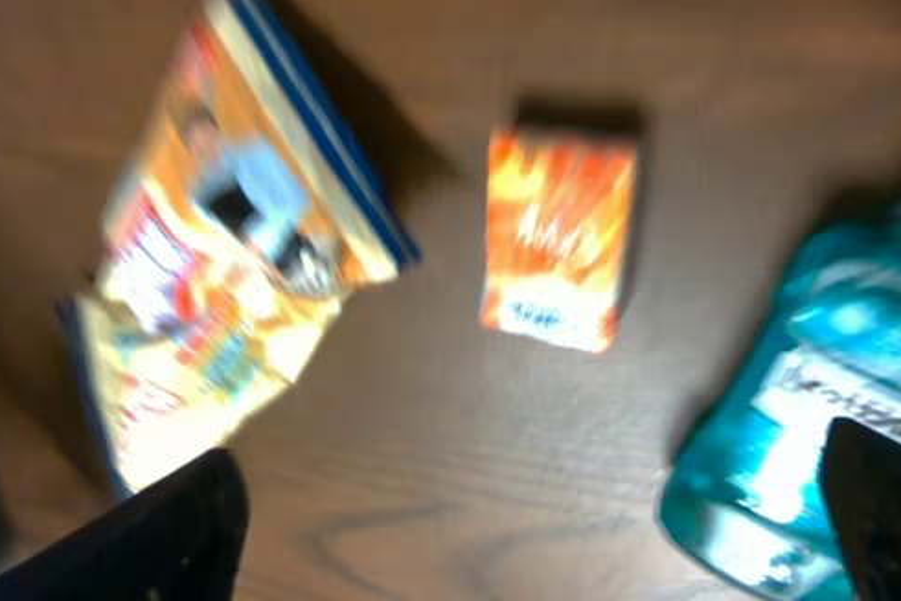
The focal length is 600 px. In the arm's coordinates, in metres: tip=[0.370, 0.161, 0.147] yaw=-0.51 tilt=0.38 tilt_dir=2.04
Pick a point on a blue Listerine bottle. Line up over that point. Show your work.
Blue Listerine bottle: at (900, 346)
Going straight down, the gripper lands at: (634, 276)
Error right in the image ≈ 0.082 m
Error up in the image ≈ -0.005 m
Image right, in the arm's axes = (cos(yaw), sin(yaw)) = (cos(-0.51), sin(-0.51)) = (0.873, -0.488)
Image up, in the arm's axes = (-sin(yaw), cos(yaw)) = (0.488, 0.873)
Move = error right × image right + error up × image up = 0.082 × (0.873, -0.488) + (-0.005) × (0.488, 0.873) = (0.069, -0.044) m
Goal = tip + move = (0.370, 0.161) + (0.069, -0.044) = (0.439, 0.117) m
Length of the move = √(0.069² + (-0.044)²) = 0.082 m
Lined up to begin with (within 0.02 m)? 0.082 ≥ 0.02, so no
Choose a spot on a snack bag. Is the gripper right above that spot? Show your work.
Snack bag: at (561, 186)
Going straight down, the gripper lands at: (634, 276)
Error right in the image ≈ -0.023 m
Error up in the image ≈ 0.037 m
Image right, in the arm's axes = (cos(yaw), sin(yaw)) = (cos(-0.51), sin(-0.51)) = (0.873, -0.488)
Image up, in the arm's axes = (-sin(yaw), cos(yaw)) = (0.488, 0.873)
Move = error right × image right + error up × image up = -0.023 × (0.873, -0.488) + 0.037 × (0.488, 0.873) = (-0.002, 0.044) m
Goal = tip + move = (0.370, 0.161) + (-0.002, 0.044) = (0.368, 0.205) m
Length of the move = √((-0.002)² + 0.044²) = 0.044 m
Lined up (within 0.02 m)? 0.044 ≥ 0.02, so no
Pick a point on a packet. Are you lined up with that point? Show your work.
Packet: at (250, 226)
Going straight down, the gripper lands at: (634, 276)
Error right in the image ≈ -0.130 m
Error up in the image ≈ 0.022 m
Image right, in the arm's axes = (cos(yaw), sin(yaw)) = (cos(-0.51), sin(-0.51)) = (0.873, -0.488)
Image up, in the arm's axes = (-sin(yaw), cos(yaw)) = (0.488, 0.873)
Move = error right × image right + error up × image up = -0.130 × (0.873, -0.488) + 0.022 × (0.488, 0.873) = (-0.103, 0.083) m
Goal = tip + move = (0.370, 0.161) + (-0.103, 0.083) = (0.267, 0.244) m
Length of the move = √((-0.103)² + 0.083²) = 0.132 m
Lined up (within 0.02 m)? 0.132 ≥ 0.02, so no
